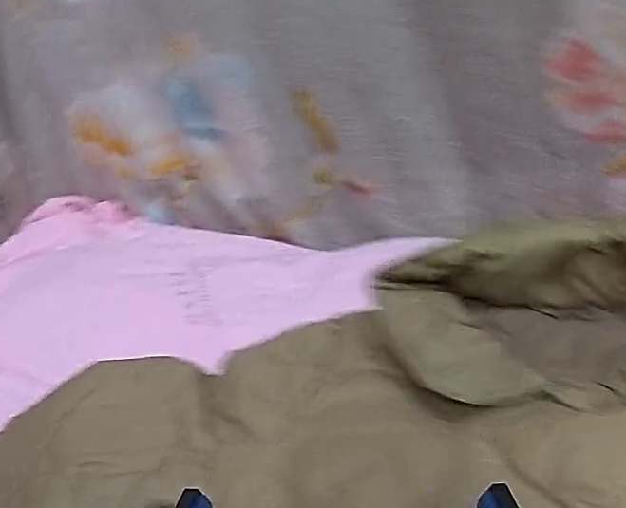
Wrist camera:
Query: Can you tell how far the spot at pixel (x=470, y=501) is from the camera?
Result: around 246 mm
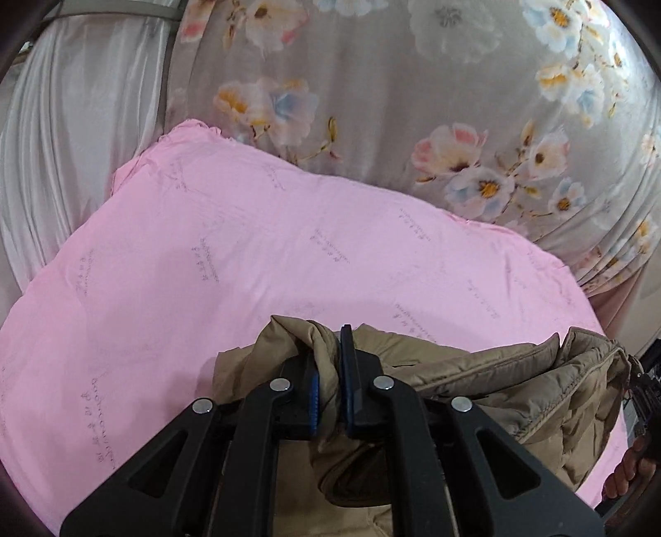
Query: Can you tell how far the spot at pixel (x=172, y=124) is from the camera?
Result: around 507 mm
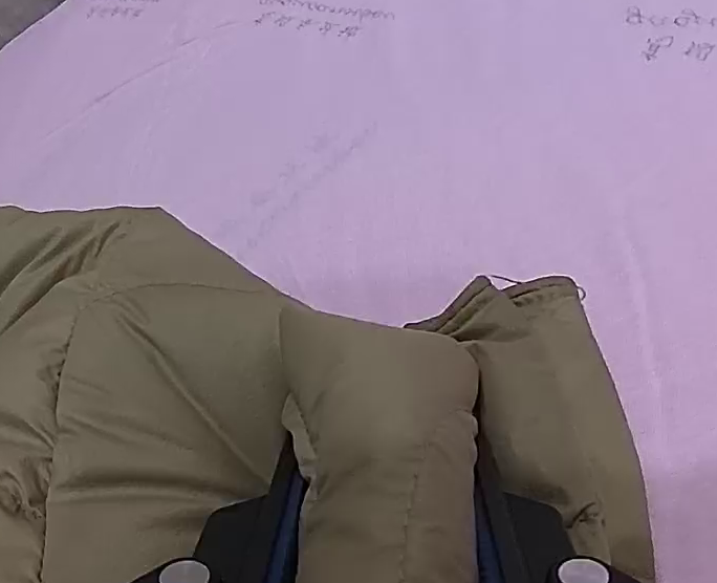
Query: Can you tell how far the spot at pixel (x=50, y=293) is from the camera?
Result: around 145 mm
